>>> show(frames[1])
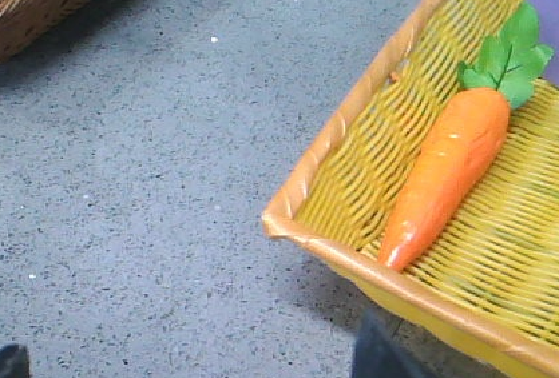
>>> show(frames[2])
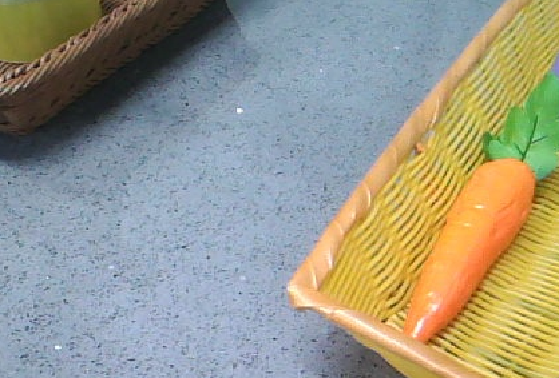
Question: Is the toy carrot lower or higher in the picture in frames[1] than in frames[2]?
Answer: higher

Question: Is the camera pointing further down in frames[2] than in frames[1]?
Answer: no

